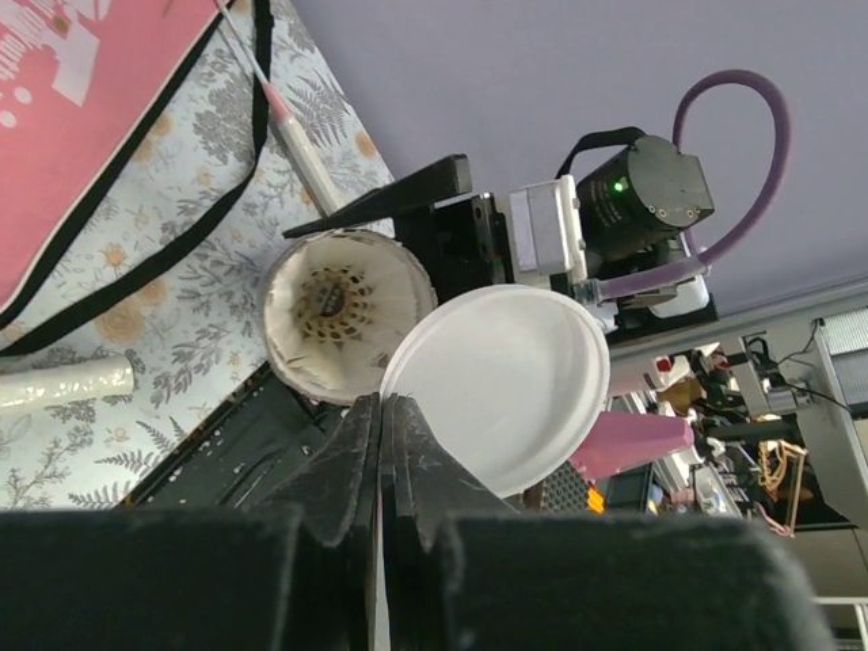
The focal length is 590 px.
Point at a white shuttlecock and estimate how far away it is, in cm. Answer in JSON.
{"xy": [349, 294], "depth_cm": 21.8}
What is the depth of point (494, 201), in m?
0.327
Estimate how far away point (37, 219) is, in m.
0.421
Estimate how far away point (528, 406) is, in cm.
16.0
